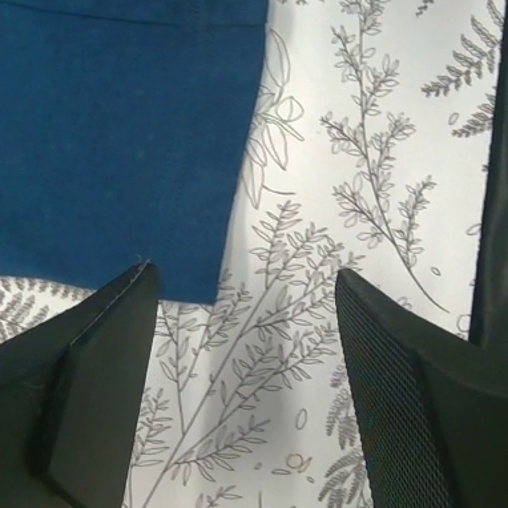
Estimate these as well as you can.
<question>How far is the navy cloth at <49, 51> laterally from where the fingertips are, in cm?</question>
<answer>Left: 6.5 cm.</answer>
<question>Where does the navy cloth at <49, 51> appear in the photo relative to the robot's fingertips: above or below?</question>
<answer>Above.</answer>
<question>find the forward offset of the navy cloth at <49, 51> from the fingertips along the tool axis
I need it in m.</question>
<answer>0.072 m.</answer>
